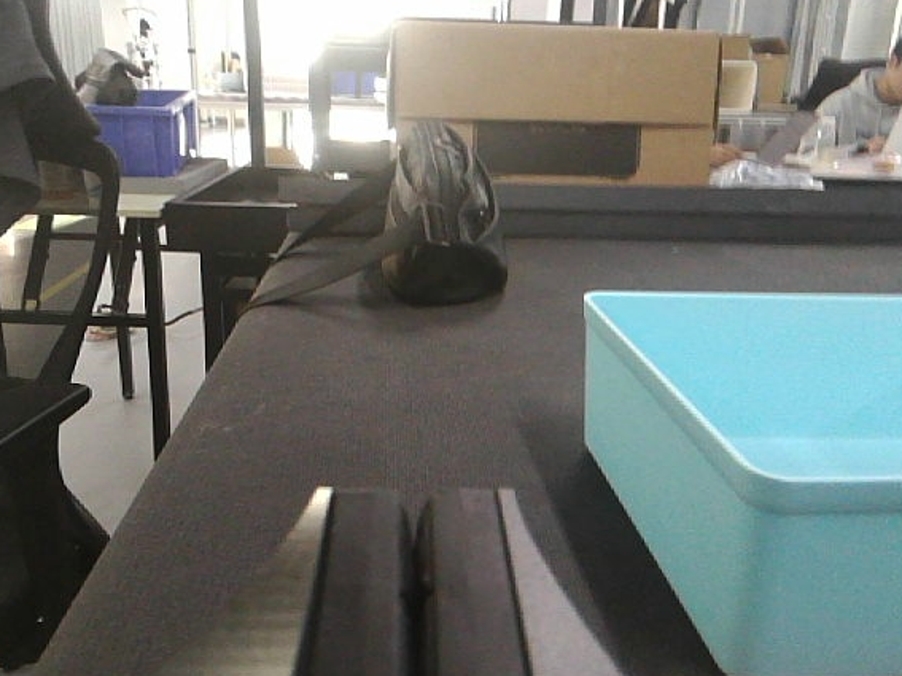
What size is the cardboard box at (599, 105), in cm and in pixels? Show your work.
True size ≈ 47.5 cm
Edge pixels: (390, 95), (715, 111)
Size in the image = √((715 − 390)² + (111 − 95)²) = 325 px
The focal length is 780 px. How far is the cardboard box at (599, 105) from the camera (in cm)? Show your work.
Depth = focal length × true size ÷ size in the image = 780 × 47.5 ÷ 325 = 114.0 cm
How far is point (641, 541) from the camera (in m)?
0.405
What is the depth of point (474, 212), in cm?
83.6
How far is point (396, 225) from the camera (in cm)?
82.3
